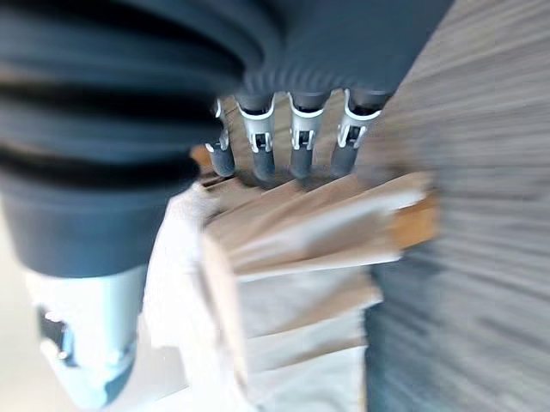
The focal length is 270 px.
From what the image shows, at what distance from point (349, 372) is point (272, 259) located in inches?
13.32

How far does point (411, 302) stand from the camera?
76.8 centimetres

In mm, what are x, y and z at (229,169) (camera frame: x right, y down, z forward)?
(-19, -30, 163)

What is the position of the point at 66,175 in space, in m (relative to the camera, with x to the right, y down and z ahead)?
(-0.048, -0.011, 0.067)

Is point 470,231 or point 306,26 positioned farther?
point 470,231

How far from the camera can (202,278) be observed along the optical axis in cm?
65.5

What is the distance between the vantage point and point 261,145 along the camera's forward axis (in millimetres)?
147

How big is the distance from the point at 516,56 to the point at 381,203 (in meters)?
0.327

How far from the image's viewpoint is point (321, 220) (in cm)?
55.2

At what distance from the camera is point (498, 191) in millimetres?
531

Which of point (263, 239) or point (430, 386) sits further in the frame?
point (430, 386)

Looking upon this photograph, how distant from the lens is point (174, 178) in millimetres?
80

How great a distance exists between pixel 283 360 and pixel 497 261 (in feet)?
1.596

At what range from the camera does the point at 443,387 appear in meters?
0.736

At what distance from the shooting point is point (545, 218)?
0.476m

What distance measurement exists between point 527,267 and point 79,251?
716 mm

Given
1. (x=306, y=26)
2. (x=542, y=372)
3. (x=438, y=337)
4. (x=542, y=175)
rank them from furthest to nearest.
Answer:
(x=438, y=337)
(x=542, y=372)
(x=542, y=175)
(x=306, y=26)

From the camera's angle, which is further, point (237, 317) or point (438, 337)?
point (438, 337)

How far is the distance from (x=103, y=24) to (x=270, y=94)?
0.066 metres

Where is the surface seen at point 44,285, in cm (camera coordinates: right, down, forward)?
(-8.0, 2.4, 10.0)

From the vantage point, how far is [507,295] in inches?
21.94

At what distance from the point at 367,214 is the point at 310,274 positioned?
17.4 centimetres

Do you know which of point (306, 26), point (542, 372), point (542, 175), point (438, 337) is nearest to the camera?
point (306, 26)
